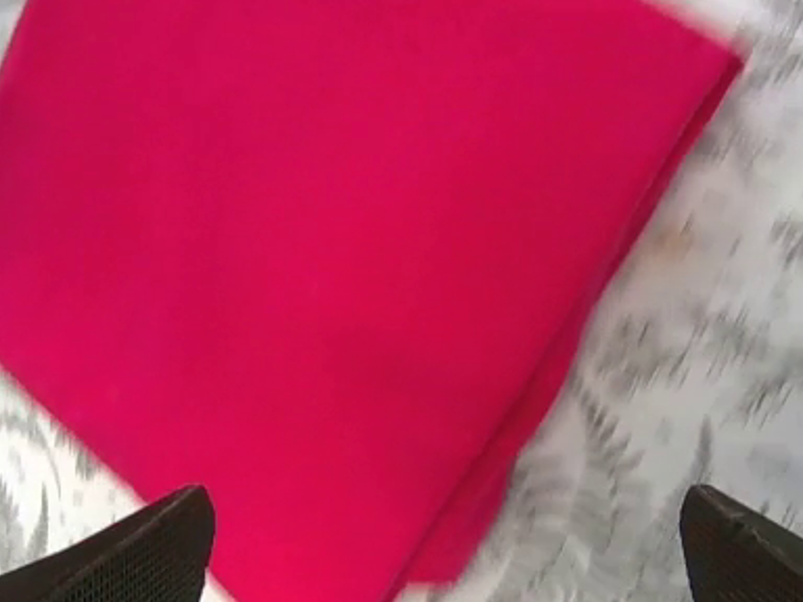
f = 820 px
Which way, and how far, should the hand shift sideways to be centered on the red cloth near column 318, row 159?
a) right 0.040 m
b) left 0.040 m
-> b
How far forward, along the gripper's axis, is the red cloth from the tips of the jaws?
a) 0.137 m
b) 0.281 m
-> a
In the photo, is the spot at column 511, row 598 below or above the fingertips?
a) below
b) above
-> a
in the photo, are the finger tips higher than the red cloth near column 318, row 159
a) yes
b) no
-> b
